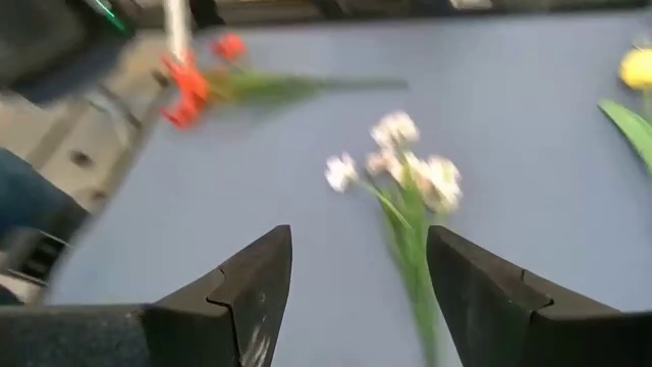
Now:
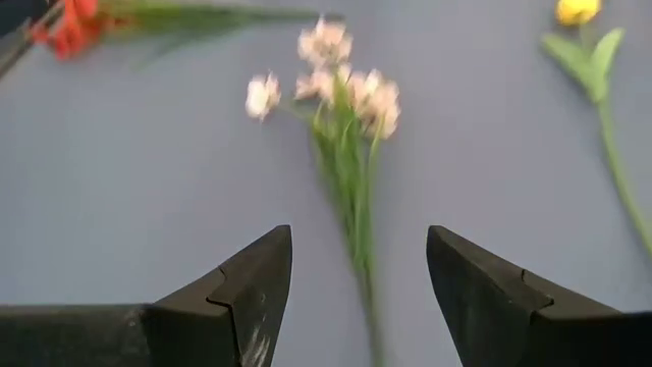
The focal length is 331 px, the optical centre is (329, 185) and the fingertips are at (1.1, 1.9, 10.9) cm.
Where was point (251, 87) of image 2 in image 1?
[329, 165]
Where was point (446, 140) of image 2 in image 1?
[504, 215]
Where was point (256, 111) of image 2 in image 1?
[334, 187]
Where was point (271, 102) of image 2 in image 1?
[347, 178]
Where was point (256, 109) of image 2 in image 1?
[334, 185]
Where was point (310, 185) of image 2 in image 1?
[380, 254]
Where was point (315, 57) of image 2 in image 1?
[386, 144]
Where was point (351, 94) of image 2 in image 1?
[418, 179]
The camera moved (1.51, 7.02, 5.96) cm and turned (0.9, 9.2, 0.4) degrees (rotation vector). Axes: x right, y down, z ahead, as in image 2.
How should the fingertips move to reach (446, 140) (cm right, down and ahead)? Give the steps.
In image 1: (504, 215)
Lens distortion: small
Corrected for the turn = (504, 215) rotated by (-0.9, -9.2, -0.4) degrees = (441, 217)
Shift in y = 217 - 140 = 77 px
Pixels from centre = 217 - 185 = 32 px
Depth = (focal length * move down - pixels from centre * move ahead) / shift = (331 * 7.02 - 32 * 5.96) / 77 = (2323.62 - 190.72) / 77 = 2132.9 / 77 = 27.7 cm
Right of the camera = (x - centre x) * depth / focal length = (446 - 329) * 27.7 / 331 = 9.8 cm
Down from the camera = (y - centre y) * depth / focal length = (140 - 185) * 27.7 / 331 = -3.8 cm
From the fingertips = (right, down, depth) - fingertips = (9.8, -3.8, 27.7) - (1.1, 1.9, 10.9) = (8.7, -5.7, 16.8) cm
Between the fingers? no
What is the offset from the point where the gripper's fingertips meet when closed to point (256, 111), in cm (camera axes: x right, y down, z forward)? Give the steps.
In image 1: (334, 187)
Lens distortion: small
Corrected for the turn = (334, 187) rotated by (-0.9, -9.2, -0.4) degrees = (281, 192)
Shift in y = 192 - 111 = 81 px
Pixels from centre = 192 - 185 = 7 px
Depth = (focal length * move down - pixels from centre * move ahead) / shift = (331 * 7.02 - 7 * 5.96) / 81 = (2323.62 - 41.72) / 81 = 2281.9 / 81 = 28.2 cm
Right of the camera = (x - centre x) * depth / focal length = (256 - 329) * 28.2 / 331 = -6.2 cm
Down from the camera = (y - centre y) * depth / focal length = (111 - 185) * 28.2 / 331 = -6.3 cm
From the fingertips = (right, down, depth) - fingertips = (-6.2, -6.3, 28.2) - (1.1, 1.9, 10.9) = (-7.3, -8.2, 17.3) cm
Between the fingers? no
